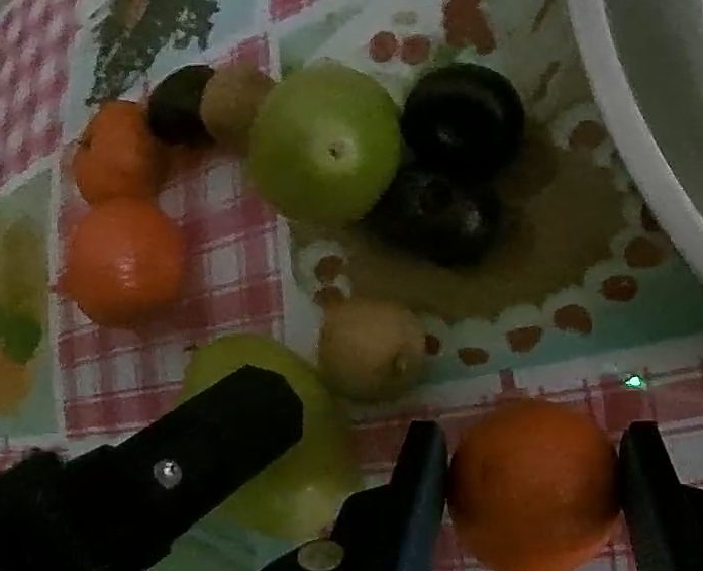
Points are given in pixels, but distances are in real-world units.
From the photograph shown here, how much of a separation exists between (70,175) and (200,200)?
8.9 cm

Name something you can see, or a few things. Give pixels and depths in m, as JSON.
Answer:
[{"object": "orange", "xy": [534, 485], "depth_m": 0.104}, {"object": "smaller kiwi", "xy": [233, 105], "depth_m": 0.171}, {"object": "dark fruit", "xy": [182, 105], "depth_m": 0.185}]

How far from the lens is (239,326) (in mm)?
185

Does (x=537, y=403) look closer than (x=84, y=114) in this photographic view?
Yes

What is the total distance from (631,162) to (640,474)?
5.5 cm

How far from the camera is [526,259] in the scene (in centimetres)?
14.2

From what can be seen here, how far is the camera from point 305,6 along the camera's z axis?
18.7 centimetres

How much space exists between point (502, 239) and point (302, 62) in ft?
0.29

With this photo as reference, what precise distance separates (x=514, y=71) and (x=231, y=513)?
0.13 m

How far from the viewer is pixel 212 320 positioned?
7.53 inches

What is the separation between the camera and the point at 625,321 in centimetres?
12.9

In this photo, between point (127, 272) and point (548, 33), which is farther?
point (127, 272)

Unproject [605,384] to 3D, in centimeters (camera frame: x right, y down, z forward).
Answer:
(5.6, 2.3, 12.9)

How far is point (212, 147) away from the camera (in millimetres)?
201

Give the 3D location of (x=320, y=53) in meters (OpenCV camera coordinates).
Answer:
(-0.012, -0.070, 0.181)

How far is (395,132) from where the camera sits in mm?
132

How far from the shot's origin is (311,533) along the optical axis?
136mm

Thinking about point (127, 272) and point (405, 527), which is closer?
point (405, 527)
